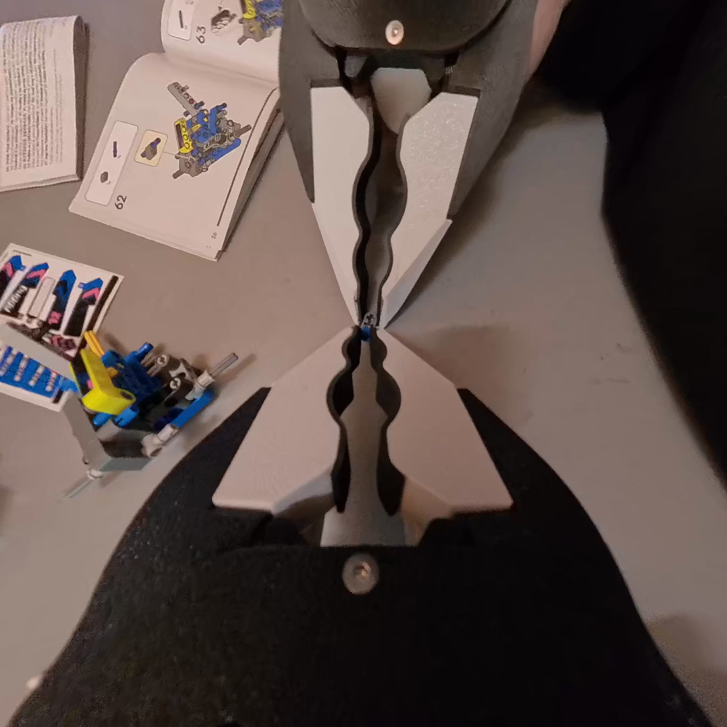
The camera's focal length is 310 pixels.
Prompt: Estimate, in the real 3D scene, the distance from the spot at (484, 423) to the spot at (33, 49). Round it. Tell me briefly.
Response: About 37 centimeters apart.

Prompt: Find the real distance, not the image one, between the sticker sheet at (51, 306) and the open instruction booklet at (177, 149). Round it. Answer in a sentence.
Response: They're about 12 centimeters apart.

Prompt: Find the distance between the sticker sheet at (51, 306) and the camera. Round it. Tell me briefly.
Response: About 18 centimeters from the camera.

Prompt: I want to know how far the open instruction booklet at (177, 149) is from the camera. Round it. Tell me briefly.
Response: 19 centimeters from the camera.

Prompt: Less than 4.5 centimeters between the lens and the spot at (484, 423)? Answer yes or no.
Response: No

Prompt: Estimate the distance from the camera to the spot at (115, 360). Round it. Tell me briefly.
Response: Somewhere near 15 centimeters.

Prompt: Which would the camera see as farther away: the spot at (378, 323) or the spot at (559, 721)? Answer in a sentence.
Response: The spot at (378, 323), it's more distant.

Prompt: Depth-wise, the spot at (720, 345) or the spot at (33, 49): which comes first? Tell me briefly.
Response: The spot at (720, 345), it seems.

